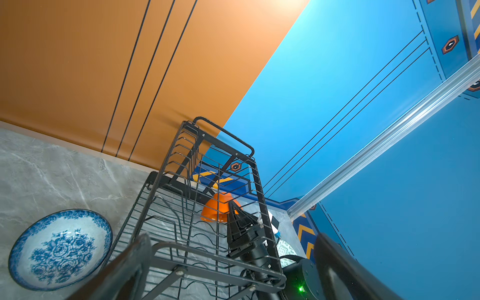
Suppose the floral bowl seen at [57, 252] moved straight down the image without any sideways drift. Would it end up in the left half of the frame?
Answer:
yes
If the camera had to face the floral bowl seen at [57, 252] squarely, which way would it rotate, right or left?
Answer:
left
